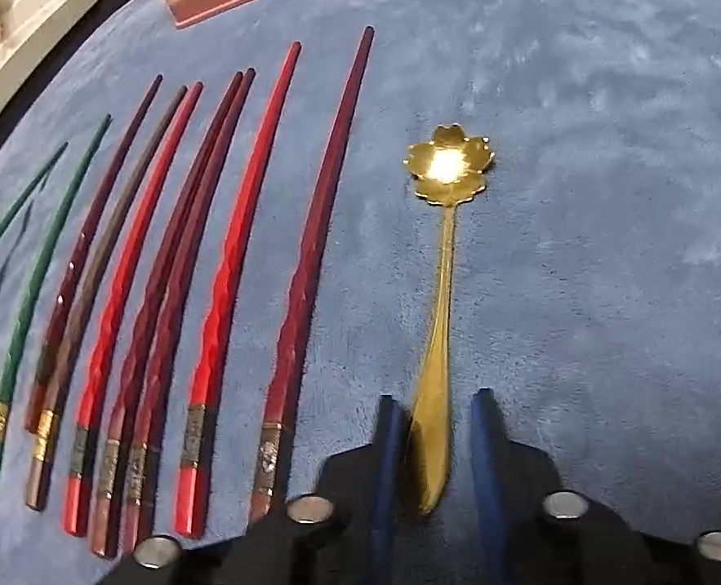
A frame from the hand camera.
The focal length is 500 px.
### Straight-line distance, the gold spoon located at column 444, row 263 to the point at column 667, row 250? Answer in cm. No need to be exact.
6

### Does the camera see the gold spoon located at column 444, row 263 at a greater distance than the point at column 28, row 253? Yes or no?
No

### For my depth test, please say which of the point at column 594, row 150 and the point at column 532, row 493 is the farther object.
point at column 594, row 150

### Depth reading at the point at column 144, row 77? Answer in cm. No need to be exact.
32

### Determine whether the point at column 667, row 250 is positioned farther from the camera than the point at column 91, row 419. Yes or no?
No

